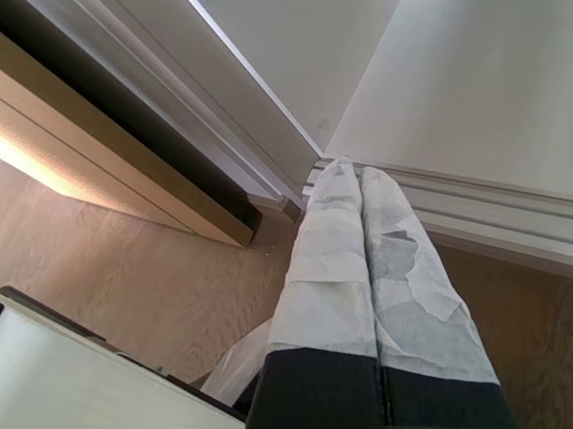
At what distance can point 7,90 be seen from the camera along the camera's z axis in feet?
2.644

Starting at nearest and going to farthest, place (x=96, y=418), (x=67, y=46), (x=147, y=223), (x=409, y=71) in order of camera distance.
(x=96, y=418)
(x=67, y=46)
(x=409, y=71)
(x=147, y=223)

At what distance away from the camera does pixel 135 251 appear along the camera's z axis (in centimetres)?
136.3

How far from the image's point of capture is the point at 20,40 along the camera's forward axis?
32.46 inches

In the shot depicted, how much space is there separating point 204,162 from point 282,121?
17.9 cm

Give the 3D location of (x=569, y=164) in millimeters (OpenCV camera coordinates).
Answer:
(459, -81, 818)

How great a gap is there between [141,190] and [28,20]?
1.263ft

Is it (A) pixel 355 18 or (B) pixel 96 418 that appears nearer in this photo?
(B) pixel 96 418

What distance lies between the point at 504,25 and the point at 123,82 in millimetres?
724

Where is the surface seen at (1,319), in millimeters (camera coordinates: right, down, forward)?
(-143, 53, 263)

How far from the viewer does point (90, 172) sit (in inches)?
44.45

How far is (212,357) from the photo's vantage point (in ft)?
3.597

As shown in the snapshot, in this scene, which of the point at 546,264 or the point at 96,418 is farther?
the point at 546,264

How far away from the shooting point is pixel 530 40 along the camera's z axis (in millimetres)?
944

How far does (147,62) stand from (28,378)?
24.20 inches

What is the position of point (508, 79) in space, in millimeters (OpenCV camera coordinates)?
(410, -250, 935)

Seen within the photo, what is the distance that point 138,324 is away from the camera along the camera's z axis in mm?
1247

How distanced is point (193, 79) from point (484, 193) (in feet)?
1.721

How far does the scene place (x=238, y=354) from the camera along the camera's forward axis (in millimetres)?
772

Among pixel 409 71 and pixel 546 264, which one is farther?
pixel 409 71

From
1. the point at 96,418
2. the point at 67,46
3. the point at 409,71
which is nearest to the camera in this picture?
the point at 96,418

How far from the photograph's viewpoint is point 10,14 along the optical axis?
776mm

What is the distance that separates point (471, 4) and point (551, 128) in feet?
1.165
